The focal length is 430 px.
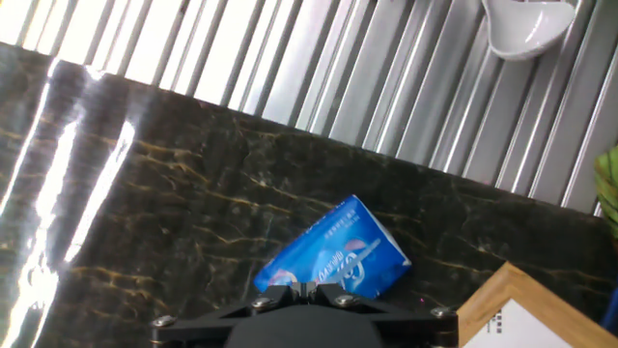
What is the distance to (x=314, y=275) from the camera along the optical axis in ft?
1.446

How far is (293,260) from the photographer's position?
45.0 centimetres

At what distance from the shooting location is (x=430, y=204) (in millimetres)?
493

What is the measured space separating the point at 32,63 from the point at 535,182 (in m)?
0.581

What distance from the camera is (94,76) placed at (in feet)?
1.606

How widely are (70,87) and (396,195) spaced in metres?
0.385

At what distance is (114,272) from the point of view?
1.604ft

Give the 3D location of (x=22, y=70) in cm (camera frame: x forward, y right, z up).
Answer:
(48.8, -32.3, 11.1)

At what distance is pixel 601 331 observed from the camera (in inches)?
14.88

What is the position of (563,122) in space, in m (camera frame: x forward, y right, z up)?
(0.498, 0.286, 0.054)

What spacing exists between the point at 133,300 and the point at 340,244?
0.243 metres

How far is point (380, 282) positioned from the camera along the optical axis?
451 mm

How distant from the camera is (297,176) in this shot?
19.38 inches

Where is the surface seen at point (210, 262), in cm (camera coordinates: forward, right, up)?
(49.0, -11.3, -10.4)

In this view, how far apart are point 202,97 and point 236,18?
0.097 m

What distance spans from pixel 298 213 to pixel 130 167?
0.194 meters

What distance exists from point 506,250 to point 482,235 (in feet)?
0.105

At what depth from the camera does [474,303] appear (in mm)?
473
